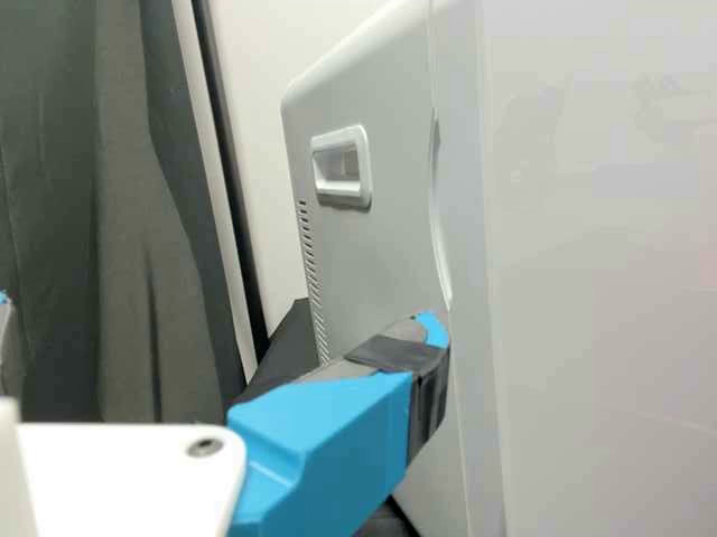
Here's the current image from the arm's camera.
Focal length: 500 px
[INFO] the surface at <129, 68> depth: 0.702 m
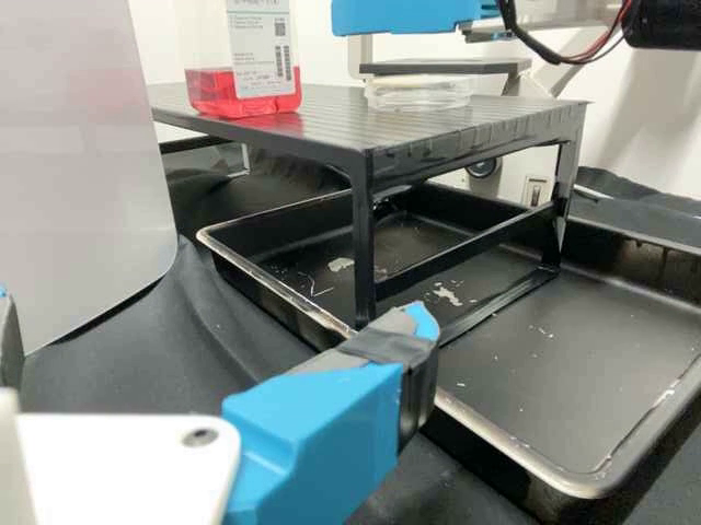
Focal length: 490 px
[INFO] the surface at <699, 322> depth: 0.366 m
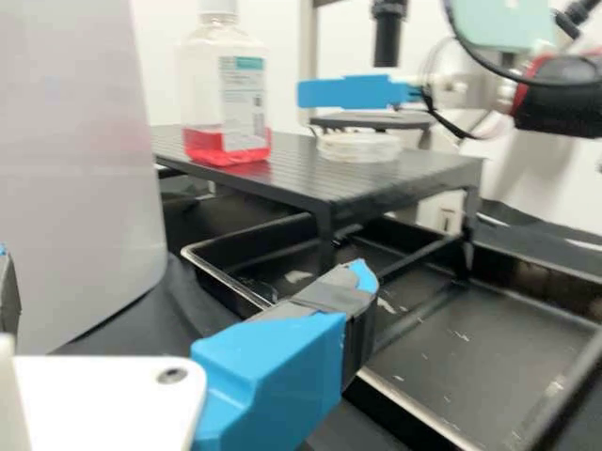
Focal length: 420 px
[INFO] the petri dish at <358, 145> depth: 0.424 m
